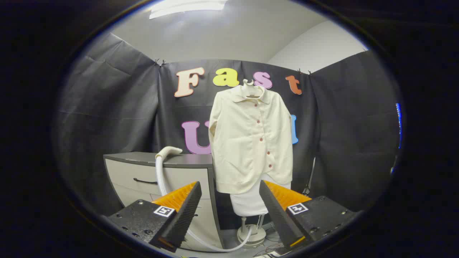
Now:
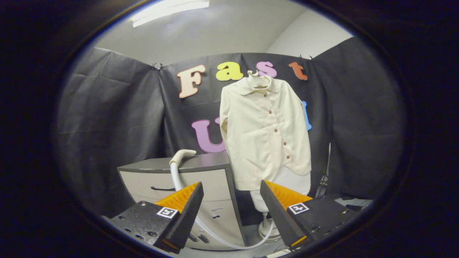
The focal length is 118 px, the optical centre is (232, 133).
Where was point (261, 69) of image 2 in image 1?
[258, 79]
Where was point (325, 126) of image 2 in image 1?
[312, 140]
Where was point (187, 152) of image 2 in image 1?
[173, 150]
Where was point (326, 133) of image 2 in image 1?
[311, 147]
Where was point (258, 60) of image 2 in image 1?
[256, 70]
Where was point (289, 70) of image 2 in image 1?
[285, 83]
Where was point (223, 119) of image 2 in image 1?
[212, 122]
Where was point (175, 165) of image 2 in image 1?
[160, 158]
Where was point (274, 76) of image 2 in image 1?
[269, 88]
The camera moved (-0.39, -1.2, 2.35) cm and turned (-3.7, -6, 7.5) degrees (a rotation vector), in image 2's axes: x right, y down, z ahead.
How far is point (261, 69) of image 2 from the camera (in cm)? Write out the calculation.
Match in image 1: (258, 79)
Lens distortion: too large to triangulate
Depth by eye ≈ 92.4 cm
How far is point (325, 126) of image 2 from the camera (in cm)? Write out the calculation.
Match in image 1: (312, 140)
Lens distortion: too large to triangulate
Depth by eye ≈ 93.2 cm
